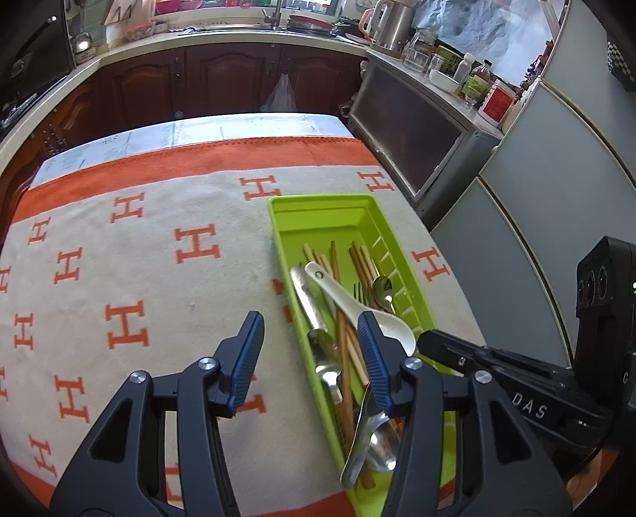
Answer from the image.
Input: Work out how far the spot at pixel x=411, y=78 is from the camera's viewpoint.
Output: 0.592 m
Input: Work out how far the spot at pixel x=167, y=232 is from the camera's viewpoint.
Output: 0.230 m
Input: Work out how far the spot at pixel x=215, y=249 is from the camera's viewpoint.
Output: 0.233 m
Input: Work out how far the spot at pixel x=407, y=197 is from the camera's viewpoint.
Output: 0.754 m
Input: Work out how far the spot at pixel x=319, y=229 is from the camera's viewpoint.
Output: 0.271 m
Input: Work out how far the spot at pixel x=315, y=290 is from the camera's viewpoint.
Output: 0.229 m
